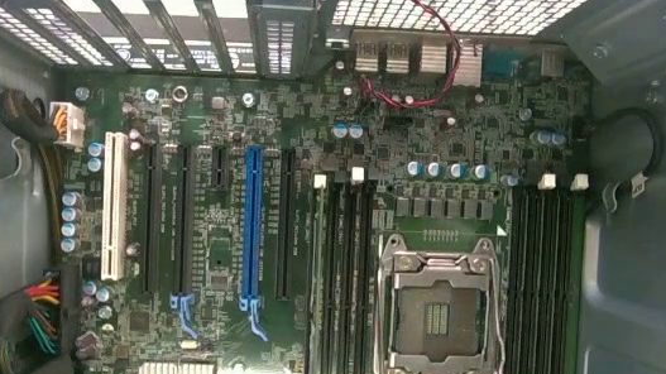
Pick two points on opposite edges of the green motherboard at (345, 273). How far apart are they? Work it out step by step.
Physical size ≈ 26.4 cm
Opposite edges: (83, 273), (511, 274)
Apparent size = √((511 − 83)² + (274 − 273)²) = 428 px
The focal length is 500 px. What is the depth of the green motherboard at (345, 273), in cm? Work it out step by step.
Depth = focal length × physical size / apparent size = 500 × 26.4 / 428 = 30.8 cm
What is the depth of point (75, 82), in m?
0.30
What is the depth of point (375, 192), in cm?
30.7
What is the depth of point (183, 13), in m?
0.21
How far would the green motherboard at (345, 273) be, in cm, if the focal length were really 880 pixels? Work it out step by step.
Depth = focal length × physical size / apparent size = 880 × 26.4 / 428 = 54.3 cm
